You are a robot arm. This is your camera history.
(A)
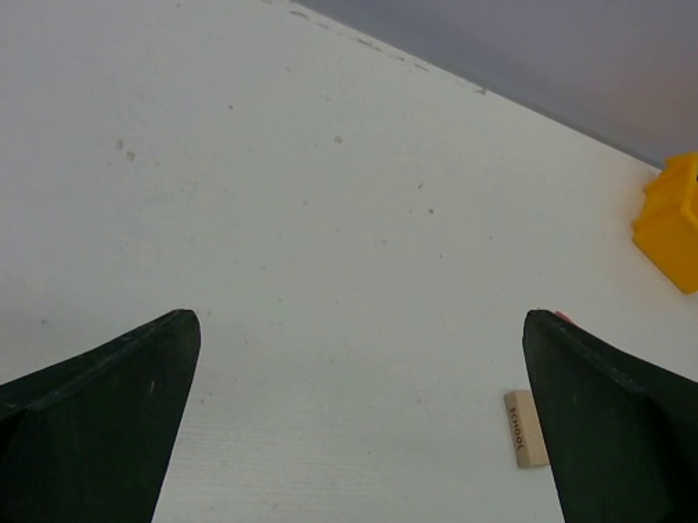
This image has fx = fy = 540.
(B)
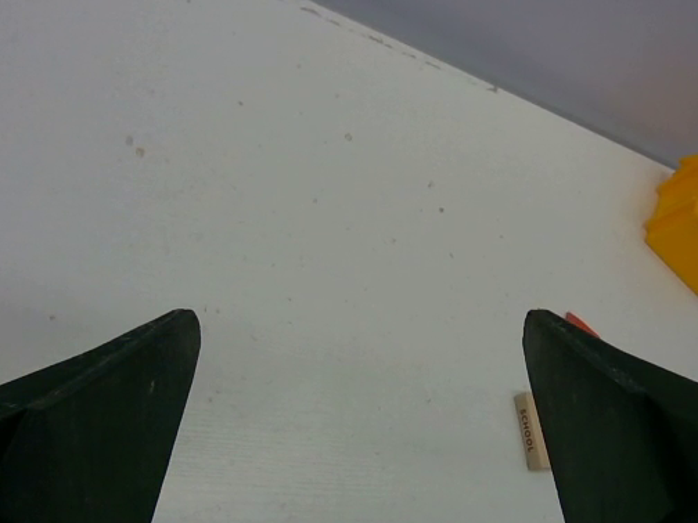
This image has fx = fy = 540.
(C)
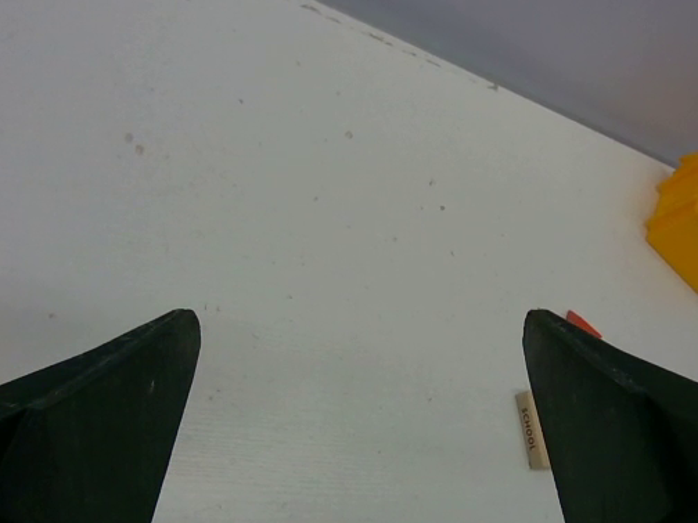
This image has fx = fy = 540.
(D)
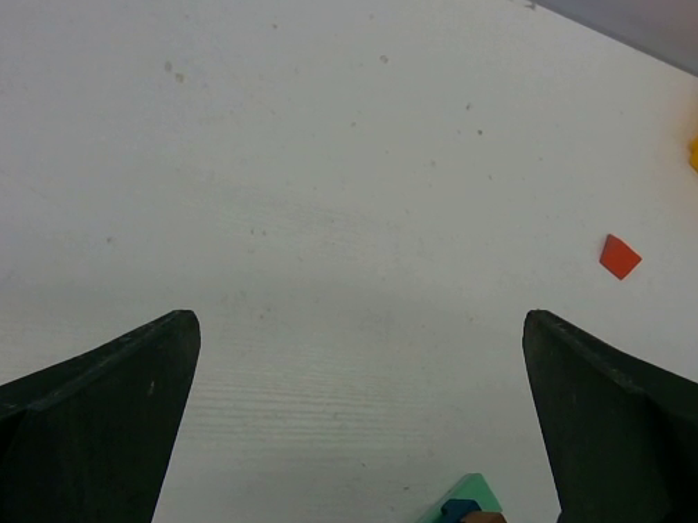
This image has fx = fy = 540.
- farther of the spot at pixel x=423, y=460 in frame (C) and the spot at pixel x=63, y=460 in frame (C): The spot at pixel x=423, y=460 in frame (C).
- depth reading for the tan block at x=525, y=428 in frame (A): 426 mm.
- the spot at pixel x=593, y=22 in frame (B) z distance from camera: 595 mm.
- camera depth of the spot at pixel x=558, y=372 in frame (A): 120 mm.
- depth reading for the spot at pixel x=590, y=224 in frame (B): 596 mm.
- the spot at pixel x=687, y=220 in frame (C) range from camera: 582 mm.
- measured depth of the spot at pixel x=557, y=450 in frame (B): 122 mm.
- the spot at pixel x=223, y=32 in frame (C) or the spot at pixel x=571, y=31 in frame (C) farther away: The spot at pixel x=571, y=31 in frame (C).
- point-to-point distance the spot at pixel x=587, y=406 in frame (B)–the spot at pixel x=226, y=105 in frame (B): 402 mm.
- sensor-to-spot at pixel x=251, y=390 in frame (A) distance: 359 mm.
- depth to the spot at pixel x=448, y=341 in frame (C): 435 mm.
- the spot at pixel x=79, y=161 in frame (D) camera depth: 343 mm.
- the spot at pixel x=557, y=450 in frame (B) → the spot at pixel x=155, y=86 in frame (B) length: 400 mm.
